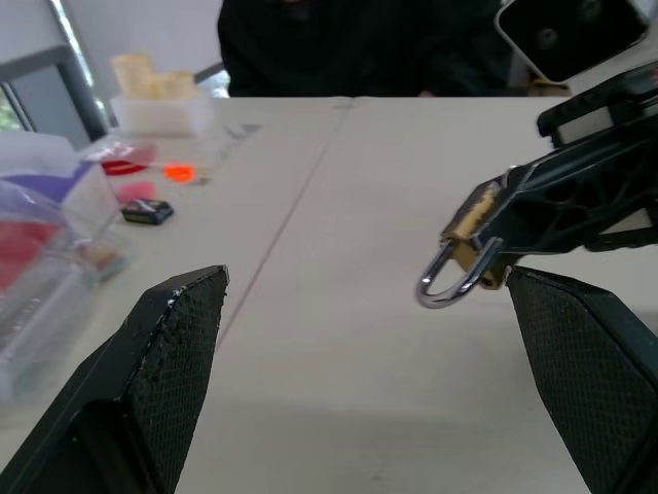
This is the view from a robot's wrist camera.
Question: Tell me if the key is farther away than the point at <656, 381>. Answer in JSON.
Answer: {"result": null}

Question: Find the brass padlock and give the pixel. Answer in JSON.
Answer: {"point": [469, 227]}

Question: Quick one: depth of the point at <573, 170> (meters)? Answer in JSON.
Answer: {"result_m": 0.109}

